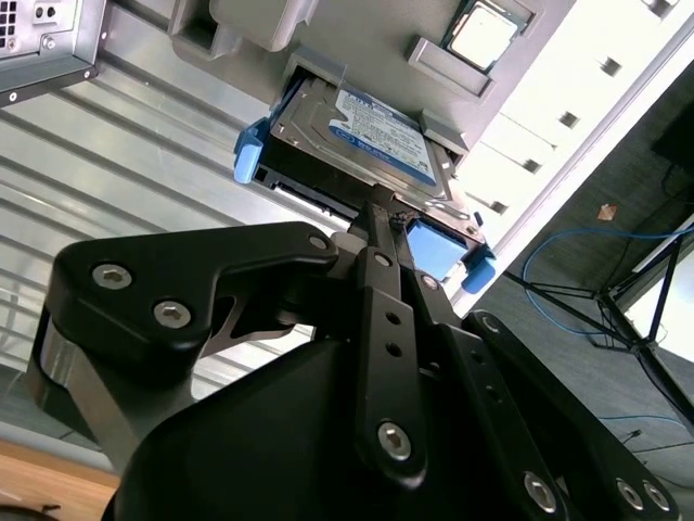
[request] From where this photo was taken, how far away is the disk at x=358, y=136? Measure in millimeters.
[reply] 208 mm
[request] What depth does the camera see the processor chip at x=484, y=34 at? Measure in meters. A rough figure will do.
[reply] 0.26 m
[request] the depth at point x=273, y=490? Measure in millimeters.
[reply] 56 mm
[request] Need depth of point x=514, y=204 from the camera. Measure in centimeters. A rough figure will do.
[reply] 34 cm
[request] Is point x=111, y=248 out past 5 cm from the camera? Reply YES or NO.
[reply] YES
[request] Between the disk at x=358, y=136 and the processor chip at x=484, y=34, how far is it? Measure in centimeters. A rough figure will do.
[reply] 12 cm
